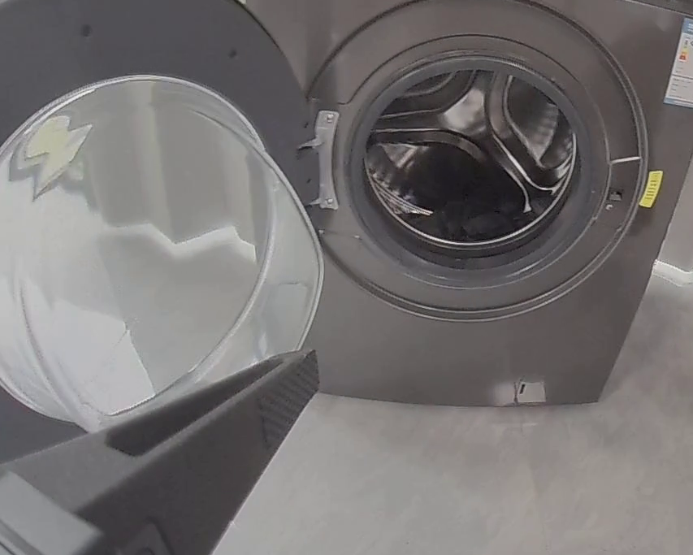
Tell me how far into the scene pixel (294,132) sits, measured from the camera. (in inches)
The depth is 17.3 inches.

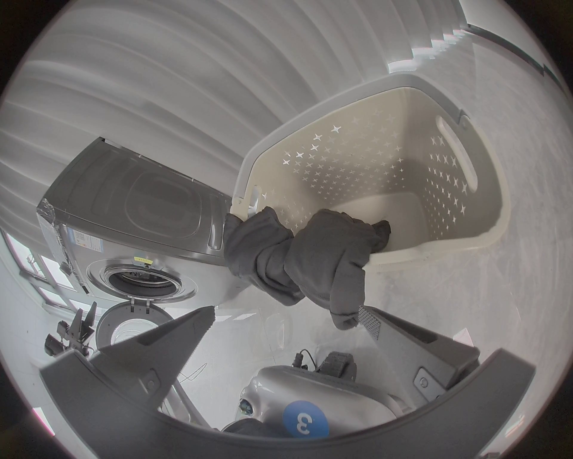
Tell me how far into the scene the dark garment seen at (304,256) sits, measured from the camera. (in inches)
The depth is 6.9 inches.

